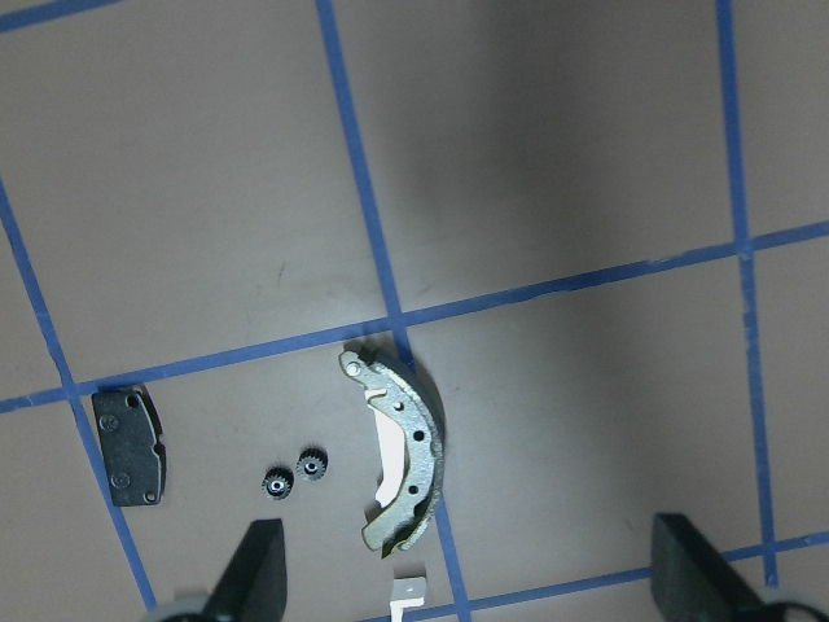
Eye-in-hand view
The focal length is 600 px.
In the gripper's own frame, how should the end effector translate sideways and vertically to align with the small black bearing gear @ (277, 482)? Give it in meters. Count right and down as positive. [-0.124, 0.109]
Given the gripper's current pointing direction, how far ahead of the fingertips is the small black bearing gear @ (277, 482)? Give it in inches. 11.7
